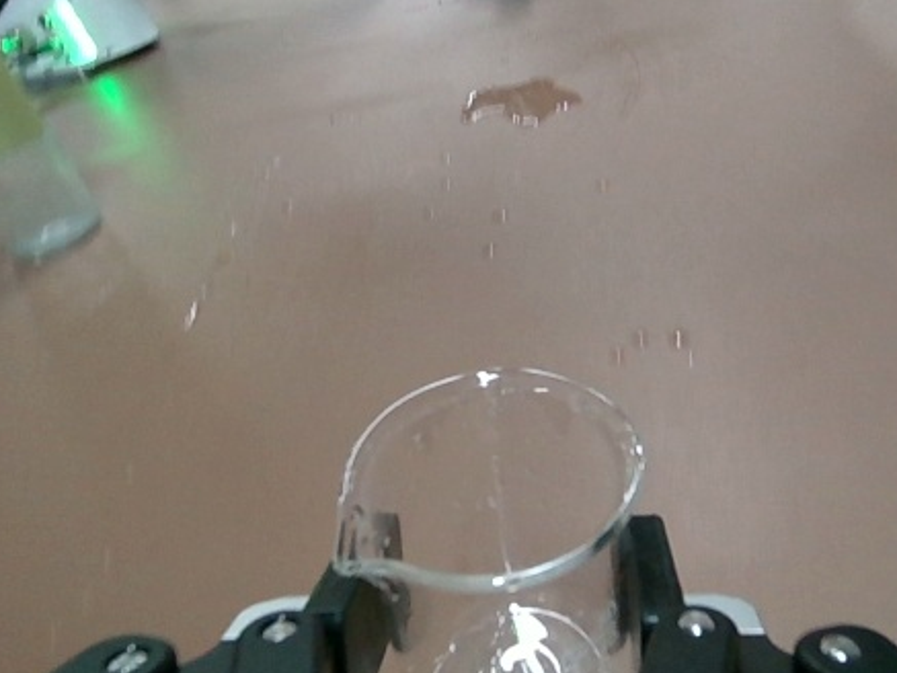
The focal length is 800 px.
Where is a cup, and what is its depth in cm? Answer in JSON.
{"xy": [491, 485], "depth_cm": 16.6}
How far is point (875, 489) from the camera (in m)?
0.302
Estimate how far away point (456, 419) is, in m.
0.160
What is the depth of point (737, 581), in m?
0.281
